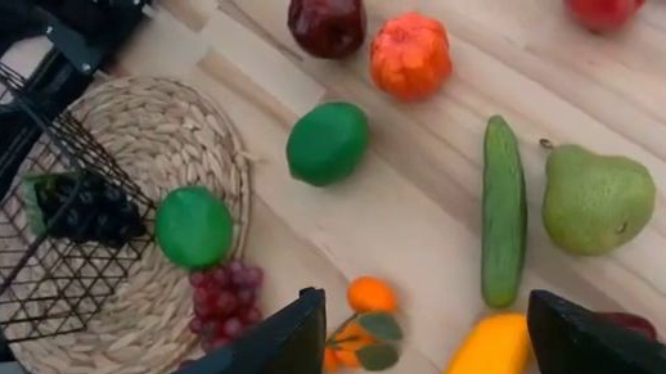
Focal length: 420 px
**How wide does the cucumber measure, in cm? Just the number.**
4

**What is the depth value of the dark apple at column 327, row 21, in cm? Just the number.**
39

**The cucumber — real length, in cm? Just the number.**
16

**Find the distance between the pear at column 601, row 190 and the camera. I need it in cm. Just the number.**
29

